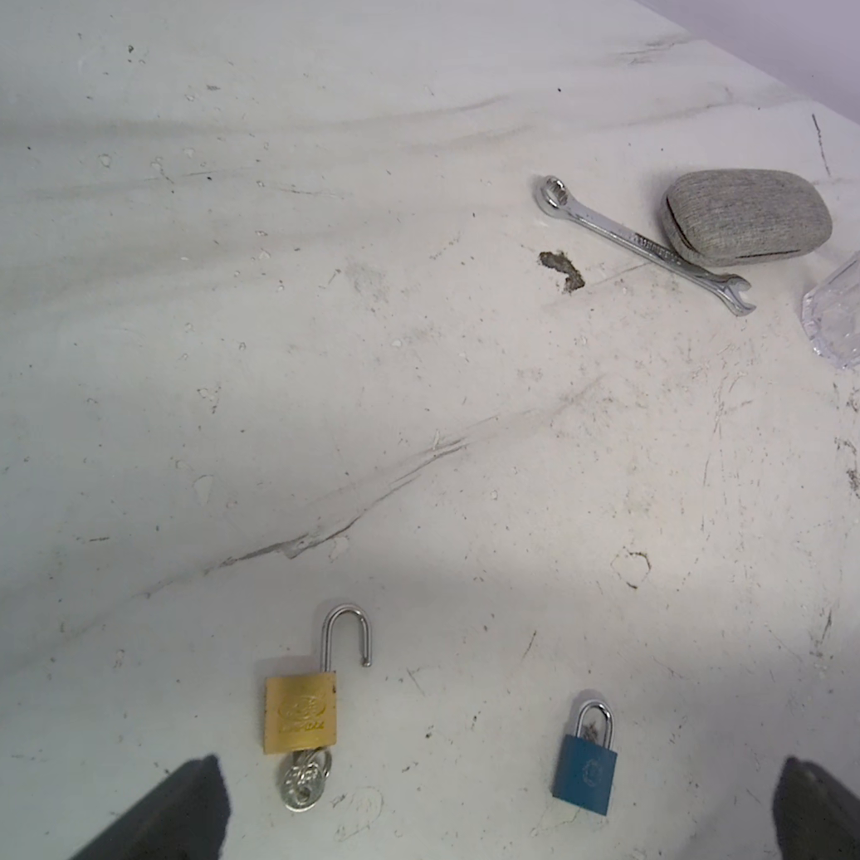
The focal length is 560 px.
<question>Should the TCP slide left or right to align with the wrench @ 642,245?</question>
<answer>Right</answer>
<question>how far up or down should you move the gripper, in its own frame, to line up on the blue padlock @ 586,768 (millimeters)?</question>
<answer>Down: 124 millimeters</answer>
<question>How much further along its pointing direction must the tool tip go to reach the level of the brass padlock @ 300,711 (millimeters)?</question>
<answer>84 millimeters</answer>
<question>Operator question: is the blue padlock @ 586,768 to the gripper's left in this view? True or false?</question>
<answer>False</answer>
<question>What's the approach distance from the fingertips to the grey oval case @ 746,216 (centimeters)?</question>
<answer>34.3 centimeters</answer>
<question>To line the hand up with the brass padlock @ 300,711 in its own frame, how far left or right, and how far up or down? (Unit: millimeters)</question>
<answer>Left: 73 millimeters, down: 73 millimeters</answer>
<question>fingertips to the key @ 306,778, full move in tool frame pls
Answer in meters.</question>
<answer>Left: 0.071 meters, down: 0.095 meters, forward: 0.076 meters</answer>
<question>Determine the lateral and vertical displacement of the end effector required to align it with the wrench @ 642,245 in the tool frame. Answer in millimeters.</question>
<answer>Right: 94 millimeters, up: 50 millimeters</answer>
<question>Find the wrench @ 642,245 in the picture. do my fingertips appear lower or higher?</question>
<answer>Lower</answer>
